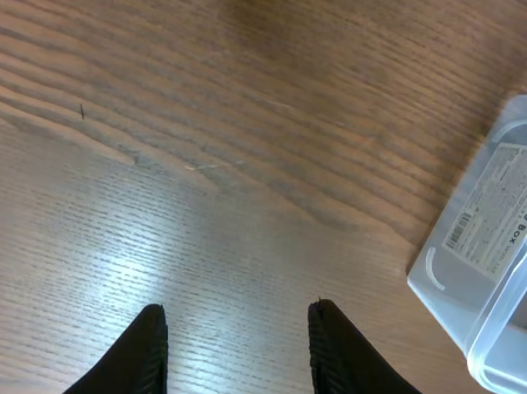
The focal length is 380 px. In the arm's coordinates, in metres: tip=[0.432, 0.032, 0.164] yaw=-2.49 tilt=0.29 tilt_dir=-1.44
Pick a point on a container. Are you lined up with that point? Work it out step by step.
Container: at (487, 299)
Going straight down, the gripper lands at: (219, 183)
Offset right in the image ≈ 0.142 m
Offset up in the image ≈ -0.051 m
Image right, in the arm's axes = (cos(yaw), sin(yaw)) = (cos(-2.49), sin(-2.49)) = (-0.795, -0.606)
Image up, in the arm's axes = (-sin(yaw), cos(yaw)) = (0.606, -0.795)
Move = offset right * image right + offset up * image up = 0.142 * (-0.795, -0.606) + (-0.051) * (0.606, -0.795) = (-0.144, -0.046) m
Goal = tip + move = (0.432, 0.032) + (-0.144, -0.046) = (0.288, -0.014) m
Distance to move = sqrt((-0.144)^2 + (-0.046)^2) = 0.151 m
Lined up (within 0.02 m)? 0.151 >= 0.02, so no
